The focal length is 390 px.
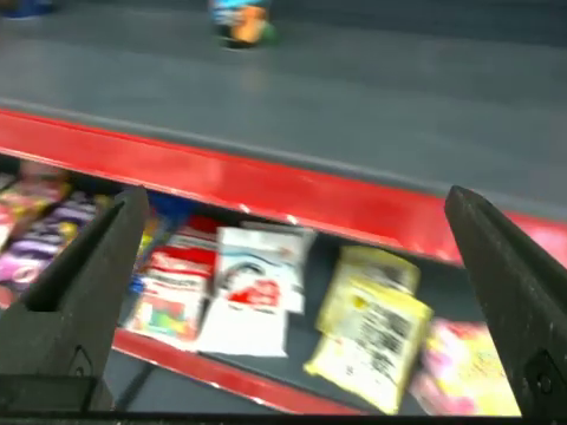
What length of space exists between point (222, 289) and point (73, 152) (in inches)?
14.67

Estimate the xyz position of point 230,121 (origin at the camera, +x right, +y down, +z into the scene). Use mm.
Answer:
(-44, -77, 326)

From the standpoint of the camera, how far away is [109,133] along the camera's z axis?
0.32 m

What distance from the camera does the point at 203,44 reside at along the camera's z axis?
464 mm

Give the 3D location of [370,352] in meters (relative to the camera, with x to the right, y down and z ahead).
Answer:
(0.134, 0.216, 0.602)

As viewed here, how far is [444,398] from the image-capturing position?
1.698 ft

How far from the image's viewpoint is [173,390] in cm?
95.7

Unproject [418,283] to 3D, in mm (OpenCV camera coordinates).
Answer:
(250, 133, 726)

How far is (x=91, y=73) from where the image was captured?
0.40 metres

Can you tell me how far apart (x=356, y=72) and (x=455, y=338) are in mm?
323

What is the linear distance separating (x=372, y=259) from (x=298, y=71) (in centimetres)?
44.1

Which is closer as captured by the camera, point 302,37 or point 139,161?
point 139,161

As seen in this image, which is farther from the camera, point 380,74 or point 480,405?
point 480,405

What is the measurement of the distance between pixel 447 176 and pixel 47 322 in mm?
259

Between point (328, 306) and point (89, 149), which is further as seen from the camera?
point (328, 306)

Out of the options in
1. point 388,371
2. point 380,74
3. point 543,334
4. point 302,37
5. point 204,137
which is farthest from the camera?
point 388,371

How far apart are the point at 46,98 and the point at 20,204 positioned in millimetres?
570

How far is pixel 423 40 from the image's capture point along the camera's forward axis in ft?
1.53

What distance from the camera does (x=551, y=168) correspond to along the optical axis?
285mm

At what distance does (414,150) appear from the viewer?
29.7cm

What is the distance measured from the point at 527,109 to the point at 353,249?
0.45 metres

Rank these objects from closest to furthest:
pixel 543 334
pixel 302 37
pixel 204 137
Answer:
pixel 543 334 → pixel 204 137 → pixel 302 37

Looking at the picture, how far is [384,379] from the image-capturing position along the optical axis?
1.895 ft
